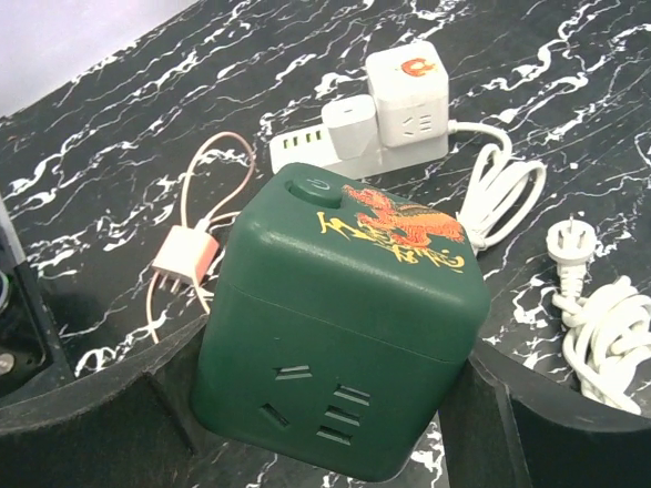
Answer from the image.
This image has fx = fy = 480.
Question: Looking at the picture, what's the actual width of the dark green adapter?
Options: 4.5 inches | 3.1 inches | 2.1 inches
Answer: 2.1 inches

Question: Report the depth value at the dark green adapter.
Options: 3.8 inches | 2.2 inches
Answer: 3.8 inches

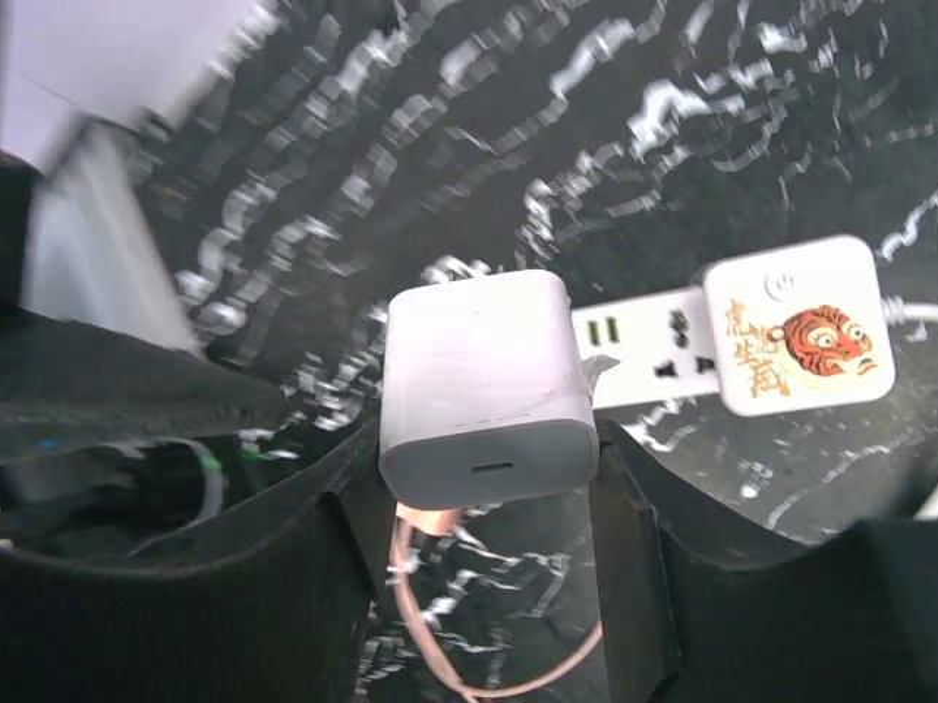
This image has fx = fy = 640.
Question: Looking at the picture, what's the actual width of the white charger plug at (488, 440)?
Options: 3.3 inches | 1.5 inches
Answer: 1.5 inches

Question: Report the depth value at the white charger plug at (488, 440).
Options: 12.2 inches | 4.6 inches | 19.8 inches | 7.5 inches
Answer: 4.6 inches

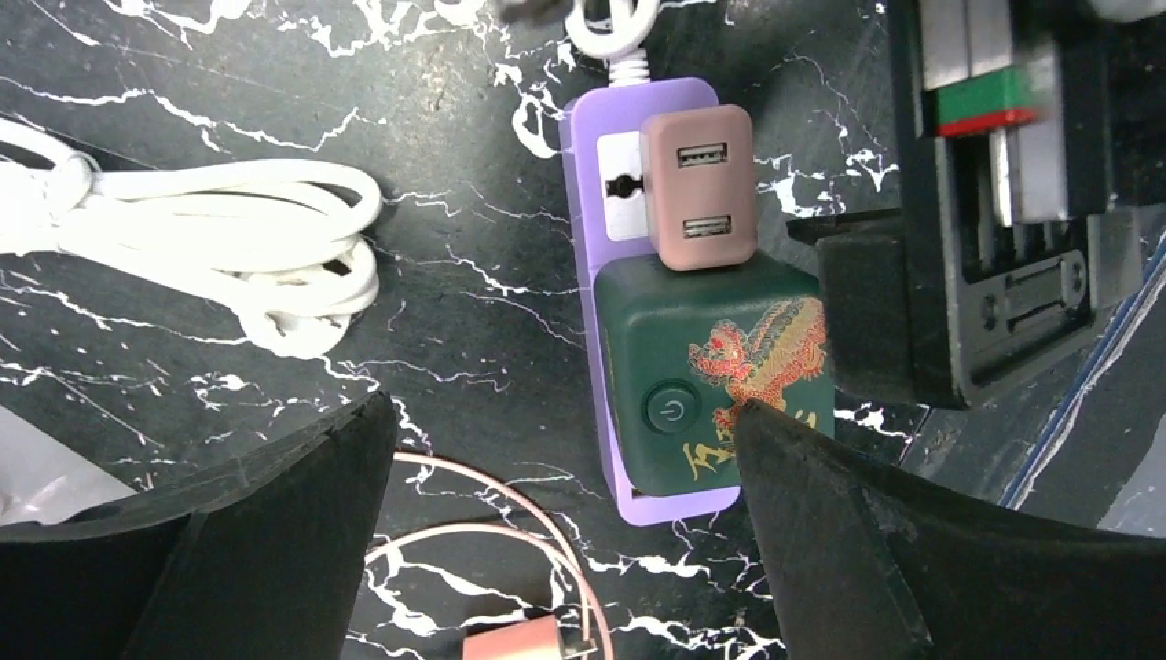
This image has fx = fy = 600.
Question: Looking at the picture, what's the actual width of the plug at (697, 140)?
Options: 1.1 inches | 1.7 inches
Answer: 1.1 inches

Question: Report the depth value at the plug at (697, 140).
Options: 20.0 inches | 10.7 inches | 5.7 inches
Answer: 5.7 inches

